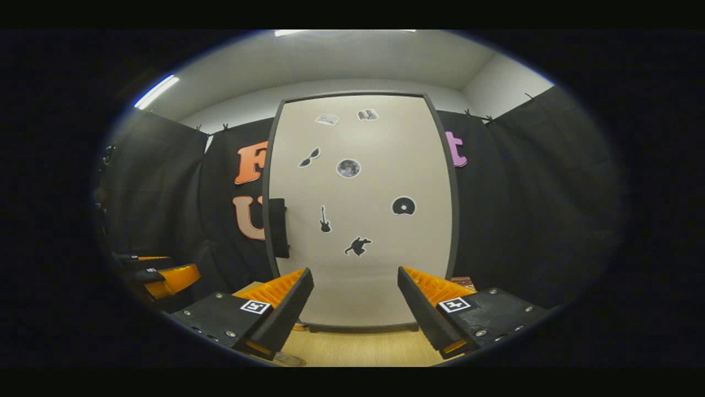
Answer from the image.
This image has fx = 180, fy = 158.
Q1. Work out how far the spot at pixel (231, 197) is from the spot at pixel (470, 146). Give it in inches. Number only.
A1. 70.3

Q2. Quick sanity check: the spot at pixel (231, 197) more than 70 in out from the camera? Yes or no?
A2. No.

Q3. Tell me the distance between the camera and the spot at pixel (227, 245). Give it in inches. Number only.
A3. 39.2

Q4. What is the direct line distance between the spot at pixel (464, 121) and the spot at pixel (455, 114) (inches)? Number only.
A4. 3.5

Q5. Estimate how far from the lens the spot at pixel (482, 134) is. Give it in inches. Number only.
A5. 36.1

